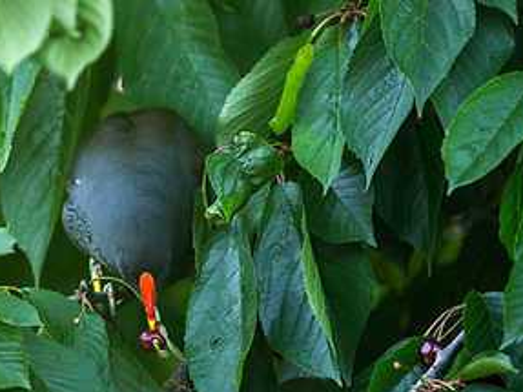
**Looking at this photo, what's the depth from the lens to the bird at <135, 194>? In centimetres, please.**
121.0 cm

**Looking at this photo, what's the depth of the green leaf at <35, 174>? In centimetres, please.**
112.8 cm

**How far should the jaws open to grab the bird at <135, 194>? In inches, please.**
3.4 in

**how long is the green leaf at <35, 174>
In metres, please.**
0.127 m

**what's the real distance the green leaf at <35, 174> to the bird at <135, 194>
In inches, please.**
4.0 in

